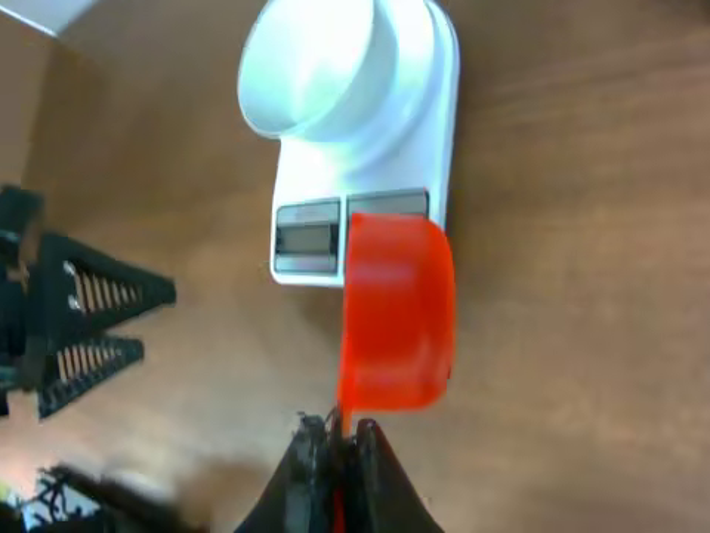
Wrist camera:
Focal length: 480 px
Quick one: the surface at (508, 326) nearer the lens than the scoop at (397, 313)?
No.

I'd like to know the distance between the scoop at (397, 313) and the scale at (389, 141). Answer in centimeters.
24.0 cm.

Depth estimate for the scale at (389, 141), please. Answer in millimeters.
318 mm.

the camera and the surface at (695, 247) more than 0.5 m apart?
No.

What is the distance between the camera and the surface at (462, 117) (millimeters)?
327 mm.

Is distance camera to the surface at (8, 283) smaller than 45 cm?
Yes.

